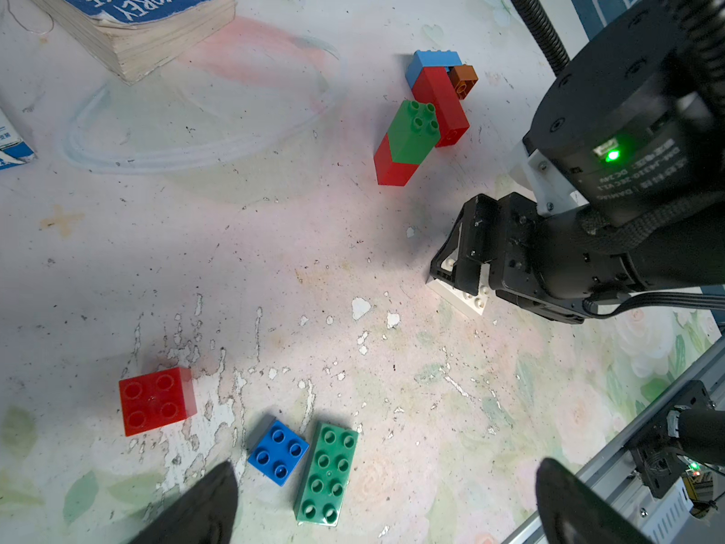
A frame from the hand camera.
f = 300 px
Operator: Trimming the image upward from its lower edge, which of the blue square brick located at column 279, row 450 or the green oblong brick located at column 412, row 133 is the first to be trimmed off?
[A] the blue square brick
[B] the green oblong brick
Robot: A
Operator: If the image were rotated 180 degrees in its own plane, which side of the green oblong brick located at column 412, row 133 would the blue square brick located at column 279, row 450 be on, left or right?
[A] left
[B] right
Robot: B
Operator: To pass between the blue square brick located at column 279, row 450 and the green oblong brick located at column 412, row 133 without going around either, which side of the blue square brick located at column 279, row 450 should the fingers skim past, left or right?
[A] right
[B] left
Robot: A
